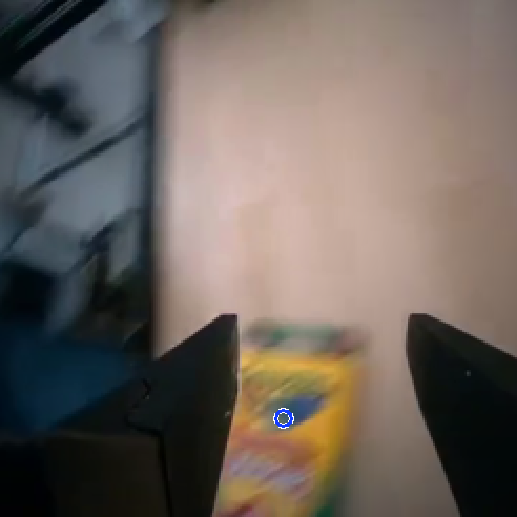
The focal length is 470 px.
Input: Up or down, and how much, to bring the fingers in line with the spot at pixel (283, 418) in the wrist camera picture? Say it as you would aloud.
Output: Four inches down
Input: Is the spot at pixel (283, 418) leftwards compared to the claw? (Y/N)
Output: Y
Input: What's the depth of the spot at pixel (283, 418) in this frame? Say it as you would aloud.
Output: Nine inches
